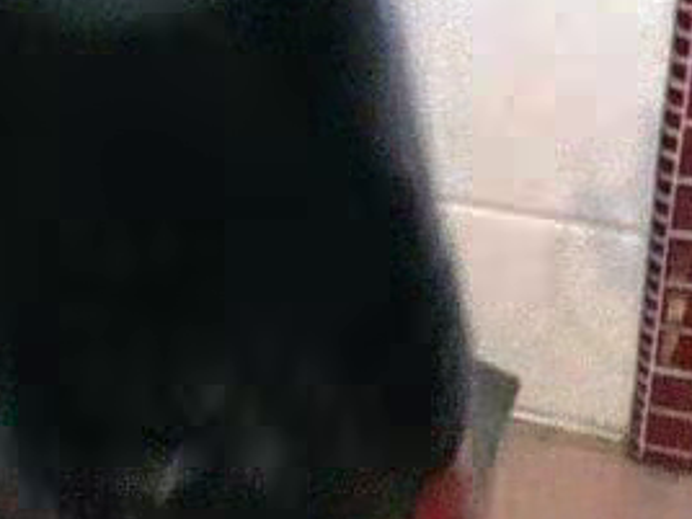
> Guess how far the surface at (670, 463) is from the lens. Use a full sentence.
Judging by eye, the surface at (670, 463) is 94.5cm from the camera.
> Check which of the surface at (543, 336) and the surface at (559, 166) is farther from the camera. Use a full sentence.
Between the surface at (543, 336) and the surface at (559, 166), the object deeper in the scene is the surface at (543, 336).
> distance from camera to the surface at (450, 9)? Use a full sentence.
Along the camera's viewing axis, the surface at (450, 9) is 72.9cm out.
> If you measured straight from the surface at (528, 151) to the surface at (450, 9) with a ruler, what would you get? Use a full sentence.
The estimated distance from the surface at (450, 9) to the surface at (528, 151) is 12.9cm.
> I'm checking: the surface at (528, 151) further than 200cm from the camera?
no
> Can you tell how far the surface at (571, 91) is from the camera? Tell me briefly.
The surface at (571, 91) lies at roughly 73.8cm from the camera.
> How far is it from the surface at (543, 336) over to the surface at (670, 463)? Use a full sentence.
As the crow flies, the surface at (543, 336) to the surface at (670, 463) is 16.6cm.
